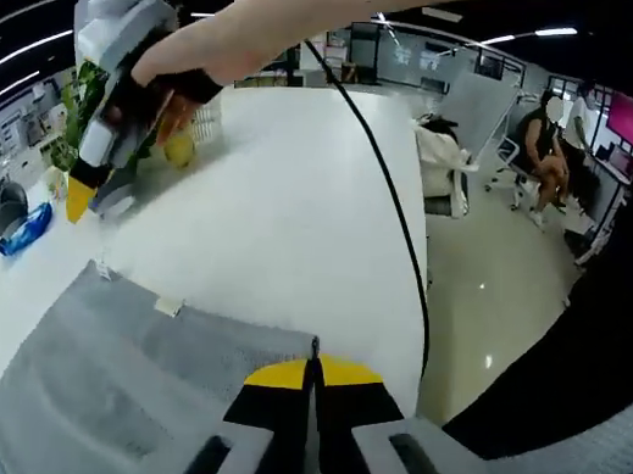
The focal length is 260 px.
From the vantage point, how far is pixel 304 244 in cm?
29.3

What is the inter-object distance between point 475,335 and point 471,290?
11.64 inches

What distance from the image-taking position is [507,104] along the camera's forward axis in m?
0.60

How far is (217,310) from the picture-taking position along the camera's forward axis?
0.22 meters

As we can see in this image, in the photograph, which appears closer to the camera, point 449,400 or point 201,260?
point 201,260

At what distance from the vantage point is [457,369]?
92.3cm

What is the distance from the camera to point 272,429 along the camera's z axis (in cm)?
6.0

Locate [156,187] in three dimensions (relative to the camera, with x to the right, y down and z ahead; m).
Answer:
(-0.290, -0.091, 0.399)

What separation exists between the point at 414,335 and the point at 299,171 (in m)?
0.33

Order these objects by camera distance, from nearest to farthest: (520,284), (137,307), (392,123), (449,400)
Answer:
(137,307) < (392,123) < (449,400) < (520,284)

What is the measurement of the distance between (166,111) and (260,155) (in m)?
0.32

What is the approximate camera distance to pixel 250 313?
0.22m

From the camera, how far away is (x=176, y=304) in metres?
0.20

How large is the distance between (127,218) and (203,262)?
19.1cm

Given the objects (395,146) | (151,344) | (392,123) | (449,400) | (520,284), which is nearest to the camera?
(151,344)

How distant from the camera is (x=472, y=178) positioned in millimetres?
2343

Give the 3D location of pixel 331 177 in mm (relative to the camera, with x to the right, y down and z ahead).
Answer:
(24, -99, 419)

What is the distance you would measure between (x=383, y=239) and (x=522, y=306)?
148.2 cm

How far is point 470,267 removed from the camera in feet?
4.56

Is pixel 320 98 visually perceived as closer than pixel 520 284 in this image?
Yes

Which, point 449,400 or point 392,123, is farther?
point 449,400

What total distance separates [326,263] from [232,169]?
0.904ft

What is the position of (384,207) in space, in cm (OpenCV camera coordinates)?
(9.7, -4.2, 35.6)
